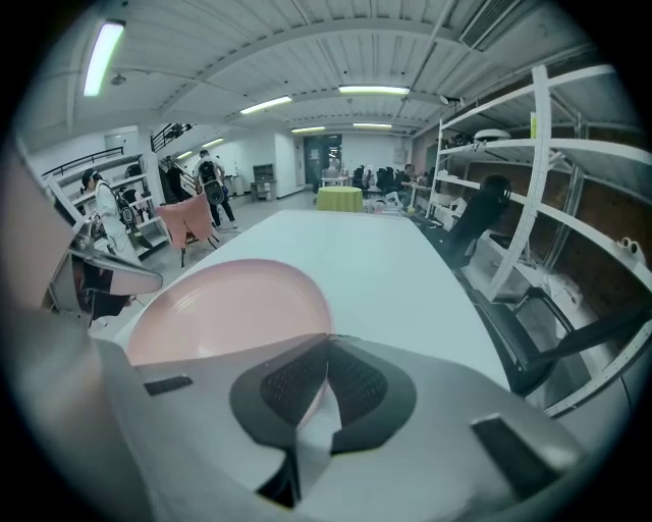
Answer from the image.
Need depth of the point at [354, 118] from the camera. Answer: Maybe 4025 mm.
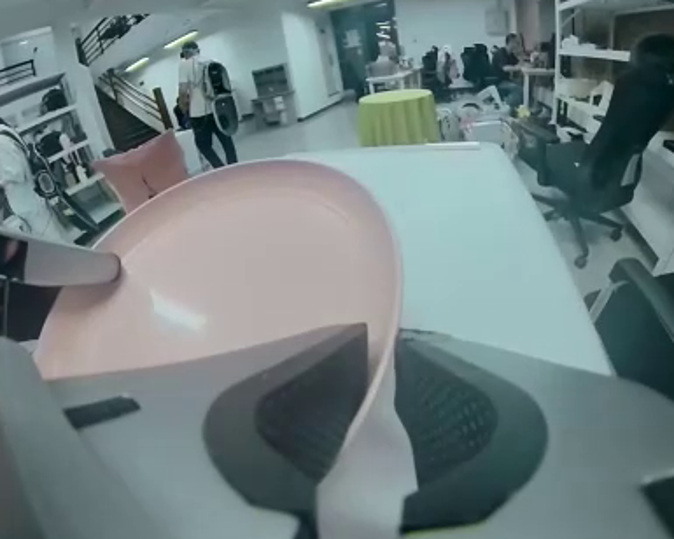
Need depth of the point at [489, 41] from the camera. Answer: Maybe 3686 mm.
